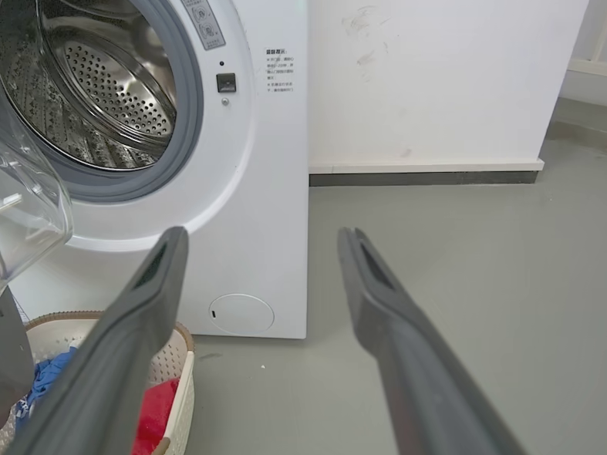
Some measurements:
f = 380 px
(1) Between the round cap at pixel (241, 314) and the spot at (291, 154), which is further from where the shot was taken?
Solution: The round cap at pixel (241, 314).
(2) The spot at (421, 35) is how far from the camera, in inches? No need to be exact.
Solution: ~37 inches.
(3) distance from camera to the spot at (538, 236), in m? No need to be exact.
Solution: ~0.99 metres.
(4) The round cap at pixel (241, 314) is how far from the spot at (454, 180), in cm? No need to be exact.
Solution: ~81 centimetres.
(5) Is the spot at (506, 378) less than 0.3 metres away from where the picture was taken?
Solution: No.
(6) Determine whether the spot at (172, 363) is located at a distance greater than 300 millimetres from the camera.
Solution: Yes.
